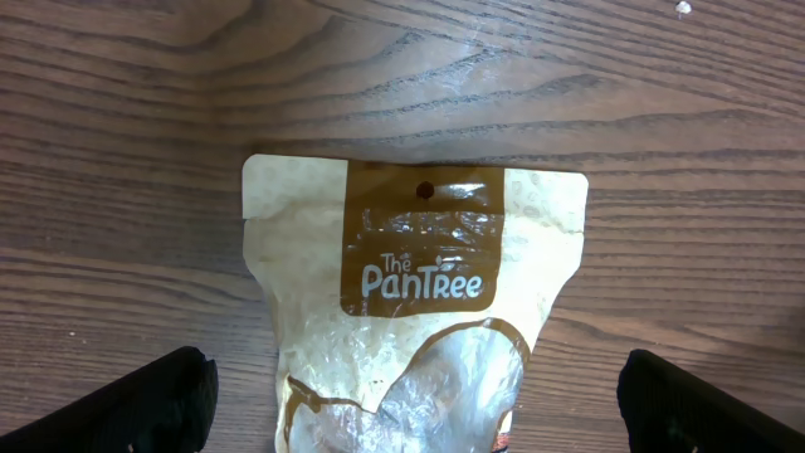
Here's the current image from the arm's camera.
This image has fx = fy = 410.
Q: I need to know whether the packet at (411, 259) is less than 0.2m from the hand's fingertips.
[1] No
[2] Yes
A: 2
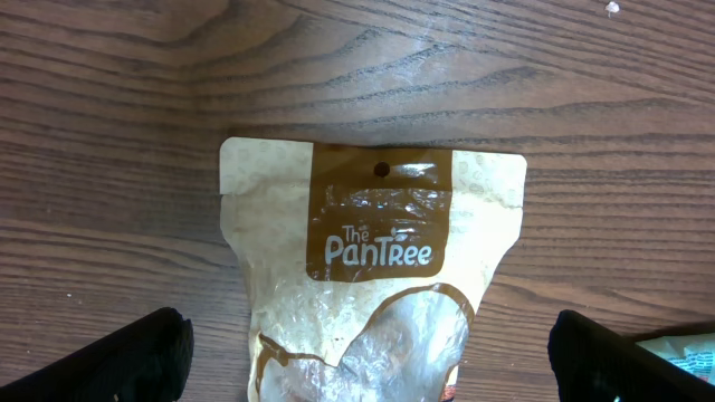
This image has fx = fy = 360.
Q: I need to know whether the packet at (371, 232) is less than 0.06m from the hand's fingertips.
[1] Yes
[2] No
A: 2
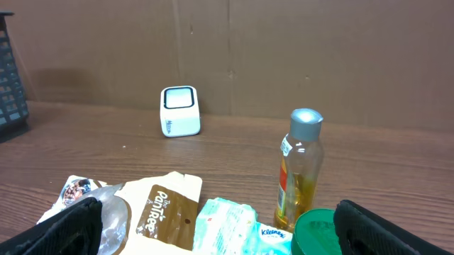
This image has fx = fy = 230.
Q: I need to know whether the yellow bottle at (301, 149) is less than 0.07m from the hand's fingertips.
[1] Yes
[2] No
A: 2
